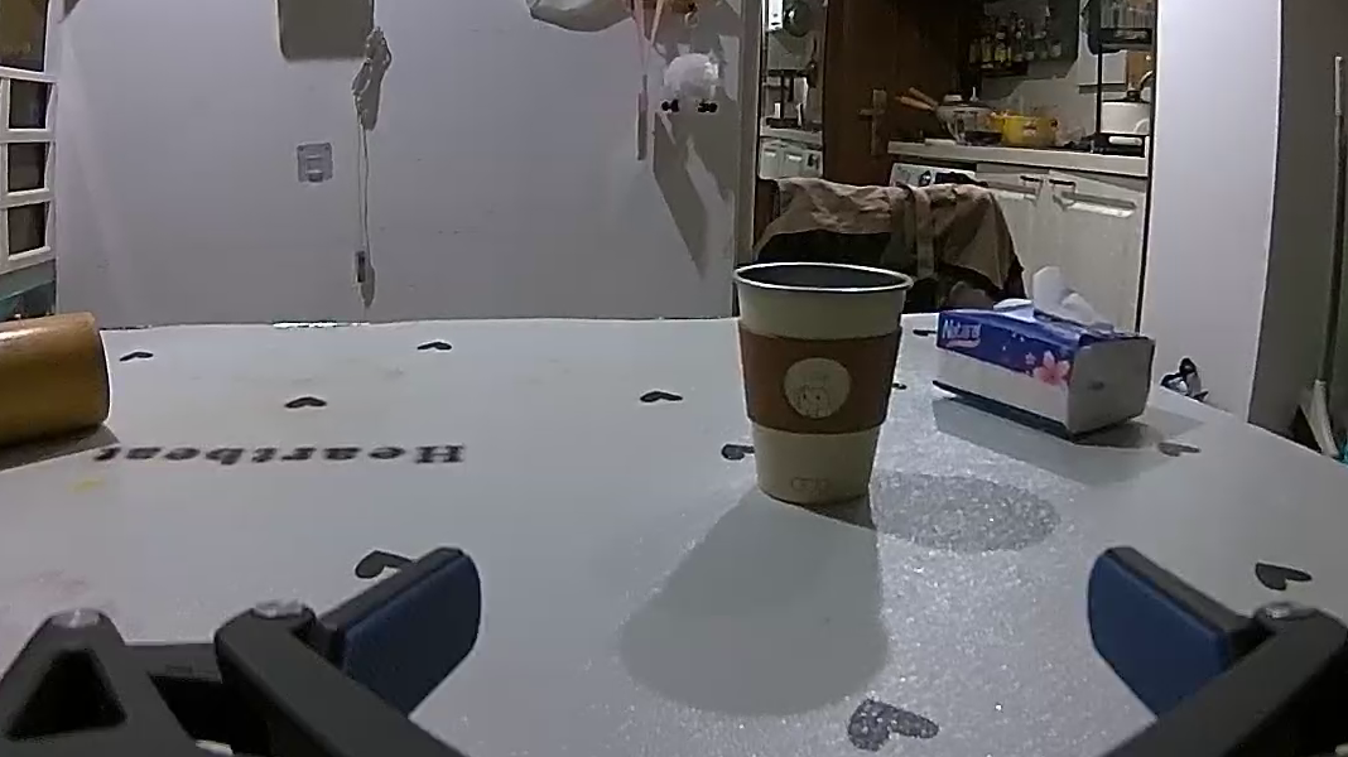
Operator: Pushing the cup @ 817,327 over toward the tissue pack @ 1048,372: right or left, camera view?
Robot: right
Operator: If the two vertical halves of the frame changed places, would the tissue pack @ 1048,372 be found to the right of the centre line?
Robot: no
